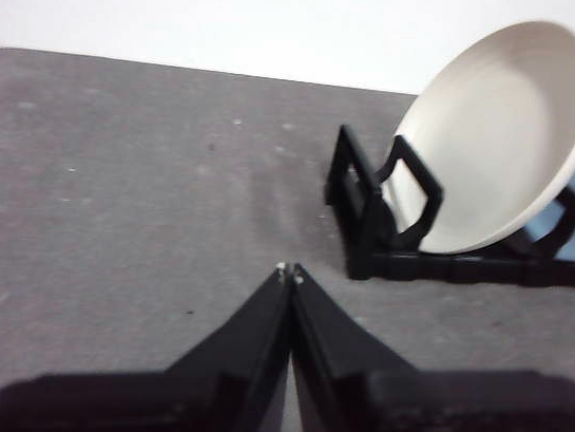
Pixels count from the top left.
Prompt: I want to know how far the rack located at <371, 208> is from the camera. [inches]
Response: Close to 13.4 in.

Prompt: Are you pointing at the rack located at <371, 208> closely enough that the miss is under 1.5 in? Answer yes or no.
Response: no

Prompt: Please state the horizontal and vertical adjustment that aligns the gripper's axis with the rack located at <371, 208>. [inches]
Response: It's 2.2 in to the right and 2.5 in down in the gripper's frame.

